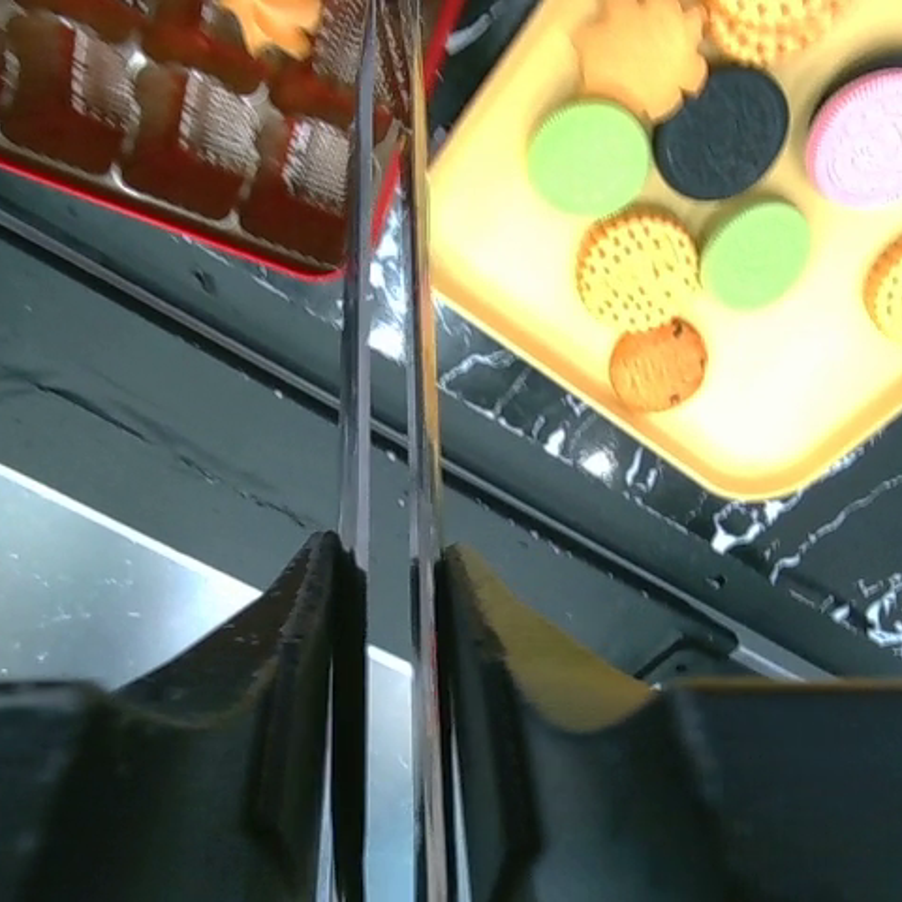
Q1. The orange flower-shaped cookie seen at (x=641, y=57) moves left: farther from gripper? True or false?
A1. False

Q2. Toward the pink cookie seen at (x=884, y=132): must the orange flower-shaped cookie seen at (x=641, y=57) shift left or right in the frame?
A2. Right

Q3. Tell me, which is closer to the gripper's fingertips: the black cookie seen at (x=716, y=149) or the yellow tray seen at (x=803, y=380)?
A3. The black cookie

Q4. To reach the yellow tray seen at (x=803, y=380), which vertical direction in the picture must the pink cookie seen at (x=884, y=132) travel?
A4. Down

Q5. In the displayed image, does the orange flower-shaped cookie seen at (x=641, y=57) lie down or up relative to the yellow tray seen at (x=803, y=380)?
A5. Up

